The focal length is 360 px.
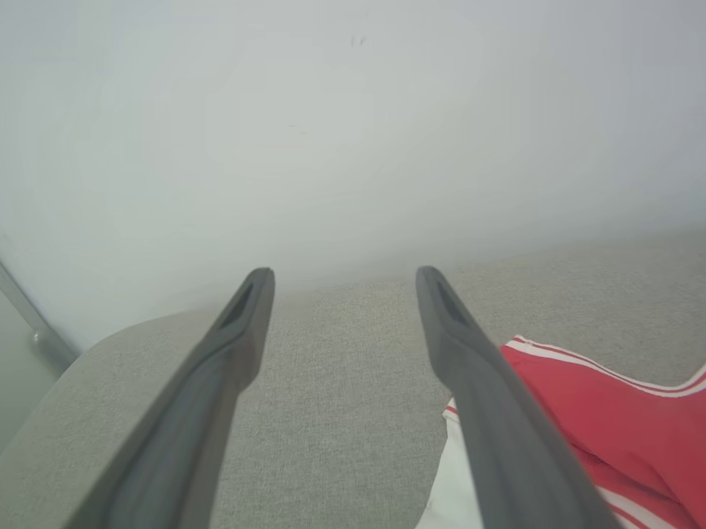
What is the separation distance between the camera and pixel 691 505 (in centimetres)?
16.9

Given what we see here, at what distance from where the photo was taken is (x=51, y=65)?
450 millimetres

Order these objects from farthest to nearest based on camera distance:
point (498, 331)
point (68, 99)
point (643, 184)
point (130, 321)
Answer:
point (130, 321) > point (643, 184) > point (68, 99) > point (498, 331)

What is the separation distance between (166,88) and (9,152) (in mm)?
267

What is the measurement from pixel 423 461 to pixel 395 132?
0.43m

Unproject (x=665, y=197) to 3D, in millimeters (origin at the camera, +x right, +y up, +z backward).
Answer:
(529, 114, -579)

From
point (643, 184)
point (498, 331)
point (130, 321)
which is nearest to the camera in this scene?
point (498, 331)

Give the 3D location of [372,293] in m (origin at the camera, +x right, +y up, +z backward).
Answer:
(0.022, -0.033, -0.412)

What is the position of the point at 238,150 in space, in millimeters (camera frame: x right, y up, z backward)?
(-167, 167, -521)

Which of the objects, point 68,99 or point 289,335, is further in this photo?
point 68,99

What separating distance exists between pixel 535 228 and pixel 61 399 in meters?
0.68

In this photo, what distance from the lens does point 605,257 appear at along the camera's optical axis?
1.304 ft

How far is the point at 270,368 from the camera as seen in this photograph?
1.087 feet

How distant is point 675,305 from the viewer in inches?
12.31

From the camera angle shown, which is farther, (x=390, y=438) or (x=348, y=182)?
(x=348, y=182)

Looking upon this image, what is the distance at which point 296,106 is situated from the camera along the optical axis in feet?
1.61

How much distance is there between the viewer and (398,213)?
58.2cm

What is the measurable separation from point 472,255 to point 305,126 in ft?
1.15

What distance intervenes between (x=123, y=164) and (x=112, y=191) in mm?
51

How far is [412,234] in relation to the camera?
60.2cm

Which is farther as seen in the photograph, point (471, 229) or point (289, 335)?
point (471, 229)

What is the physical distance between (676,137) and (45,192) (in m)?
0.99

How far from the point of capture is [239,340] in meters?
0.08
